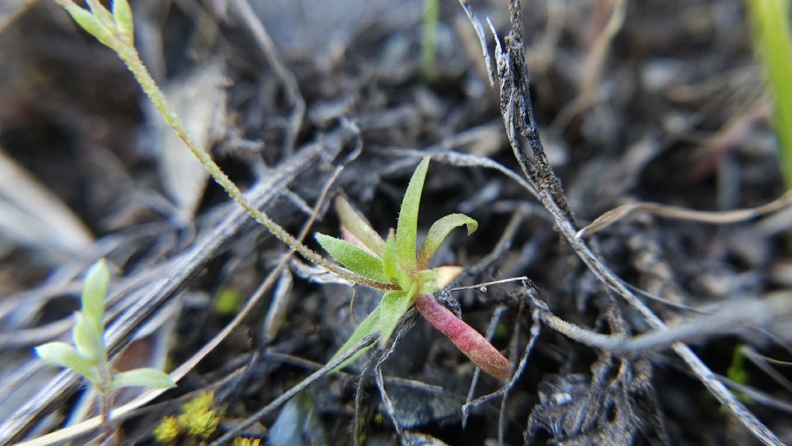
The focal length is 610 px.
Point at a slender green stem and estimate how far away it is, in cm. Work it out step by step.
Location: (220, 174)
Opposite edges: (115, 48), (372, 286)
Span in the image = √((372 − 115)² + (286 − 48)²) = 350 px
Real span ≈ 2.0 cm
Depth = focal length × real span / span in the image = 610 × 2.0 / 350 = 3.5 cm
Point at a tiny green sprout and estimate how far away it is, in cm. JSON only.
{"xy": [93, 368], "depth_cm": 3.5}
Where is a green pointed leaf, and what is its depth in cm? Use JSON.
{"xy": [410, 218], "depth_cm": 3.6}
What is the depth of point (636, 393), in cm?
3.7
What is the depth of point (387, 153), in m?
0.049
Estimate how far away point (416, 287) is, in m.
0.037
